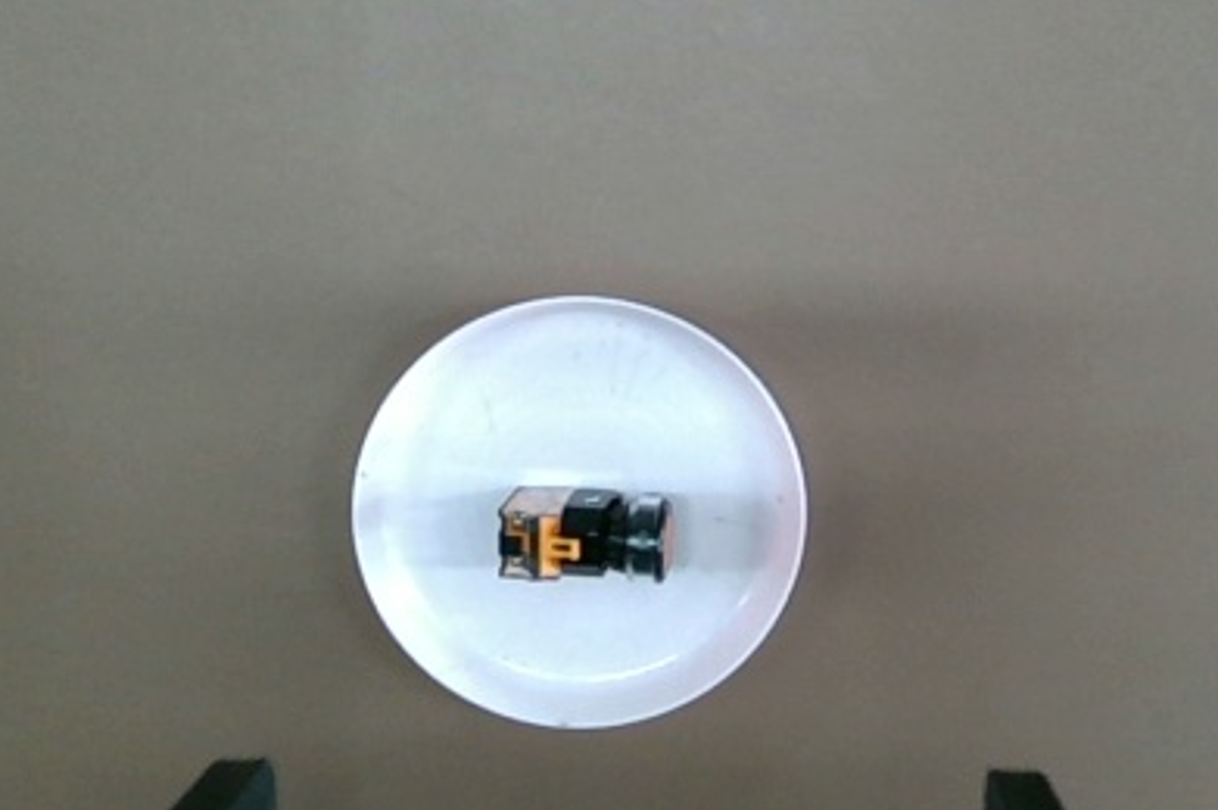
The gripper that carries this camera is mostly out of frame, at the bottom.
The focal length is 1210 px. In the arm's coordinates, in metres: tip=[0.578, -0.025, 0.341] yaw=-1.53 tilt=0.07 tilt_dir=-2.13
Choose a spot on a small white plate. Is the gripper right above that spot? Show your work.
Small white plate: pixel (605, 394)
Spot straight below the gripper: (639, 378)
Gap right in the picture ~ -0.013 m
Gap up in the picture ~ -0.006 m
Picture right, in the arm's axes = (cos(yaw), sin(yaw)) = (cos(-1.53), sin(-1.53)) = (0.041, -0.999)
Picture up, in the arm's axes = (-sin(yaw), cos(yaw)) = (0.999, 0.041)
Move = gap right * picture right + gap up * picture up = -0.013 * (0.041, -0.999) + (-0.006) * (0.999, 0.041) = (-0.007, 0.013) m
Goal = tip + move = (0.578, -0.025) + (-0.007, 0.013) = (0.571, -0.012) m
Distance to move = sqrt((-0.007)**2 + 0.013**2) = 0.015 m
Lined up (within 0.02 m)? 0.015 < 0.02, so yes
